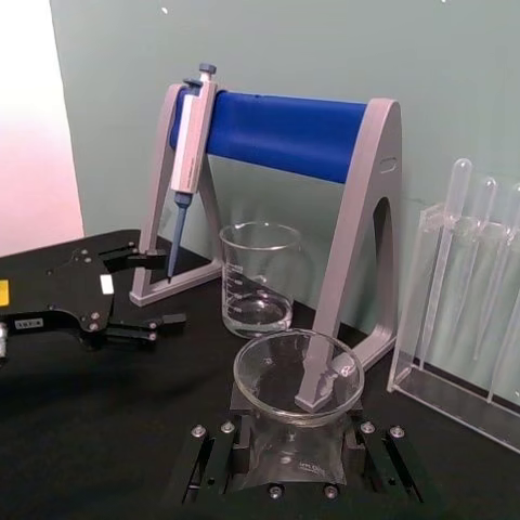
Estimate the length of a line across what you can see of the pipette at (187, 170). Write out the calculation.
Real span ≈ 2.9 cm
Edges: (173, 168), (199, 172)
Span in the image = √((199 − 173)² + (172 − 168)²) = 26 px
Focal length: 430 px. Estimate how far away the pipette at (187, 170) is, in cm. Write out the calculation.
Depth = focal length × real span ÷ span in the image = 430 × 2.9 ÷ 26 = 48.0 cm
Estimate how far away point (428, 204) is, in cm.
42.8
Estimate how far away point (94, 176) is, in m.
0.93
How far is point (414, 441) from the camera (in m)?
0.36
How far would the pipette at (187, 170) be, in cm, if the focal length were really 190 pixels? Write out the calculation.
Depth = focal length × real span ÷ span in the image = 190 × 2.9 ÷ 26 = 21.2 cm
